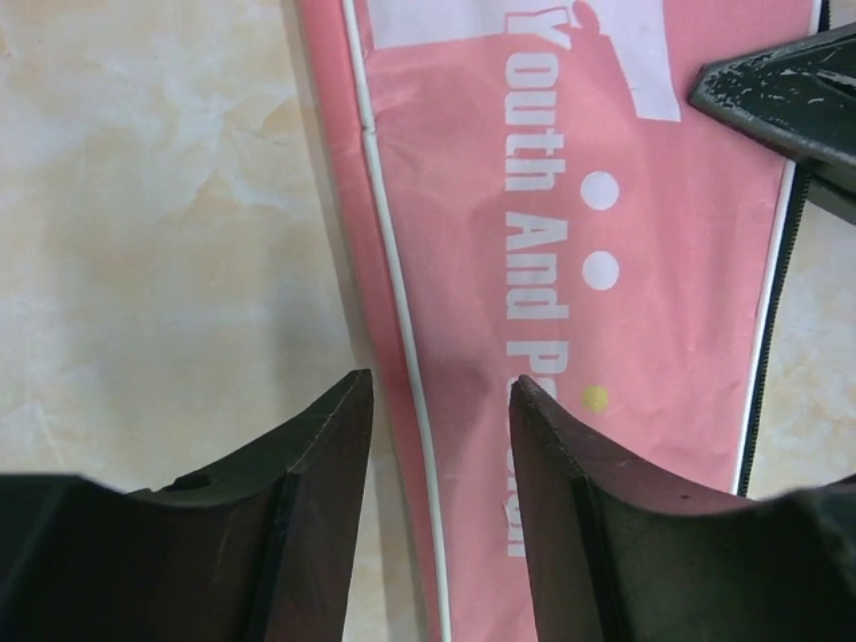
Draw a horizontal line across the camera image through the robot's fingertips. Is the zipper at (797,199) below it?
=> nope
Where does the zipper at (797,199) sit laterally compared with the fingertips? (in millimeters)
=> right: 120
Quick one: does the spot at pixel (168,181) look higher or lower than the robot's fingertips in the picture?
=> higher
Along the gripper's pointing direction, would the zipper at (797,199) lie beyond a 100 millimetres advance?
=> nope
